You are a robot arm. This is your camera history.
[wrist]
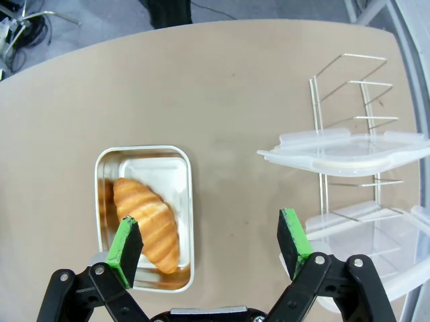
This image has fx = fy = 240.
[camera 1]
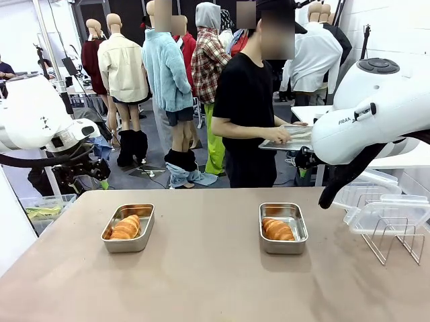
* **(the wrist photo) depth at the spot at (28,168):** 36.0 centimetres
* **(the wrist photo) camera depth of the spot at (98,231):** 28.7 centimetres
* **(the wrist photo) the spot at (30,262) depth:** 35.9 centimetres
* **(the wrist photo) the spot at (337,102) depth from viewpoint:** 32.0 centimetres
